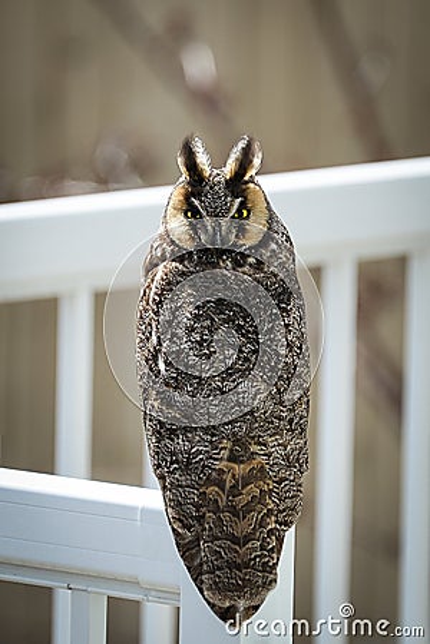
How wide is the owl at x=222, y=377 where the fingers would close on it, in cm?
approximately 12cm

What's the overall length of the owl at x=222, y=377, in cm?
approximately 36cm

